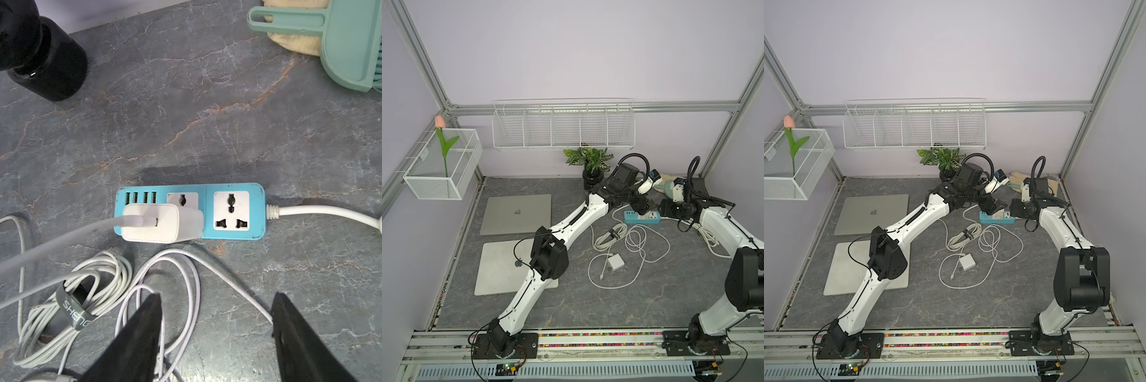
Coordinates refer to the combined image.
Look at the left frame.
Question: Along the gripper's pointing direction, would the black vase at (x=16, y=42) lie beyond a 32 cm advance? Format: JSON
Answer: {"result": false}

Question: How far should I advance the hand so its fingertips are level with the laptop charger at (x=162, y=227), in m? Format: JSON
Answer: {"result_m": 0.061}

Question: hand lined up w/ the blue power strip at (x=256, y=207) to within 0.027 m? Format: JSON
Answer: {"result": false}

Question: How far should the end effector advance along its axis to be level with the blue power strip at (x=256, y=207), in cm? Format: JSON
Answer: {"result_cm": 10.5}

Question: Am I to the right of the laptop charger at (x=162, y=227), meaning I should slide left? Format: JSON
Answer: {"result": true}

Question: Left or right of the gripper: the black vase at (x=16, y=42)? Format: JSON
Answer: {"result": "left"}

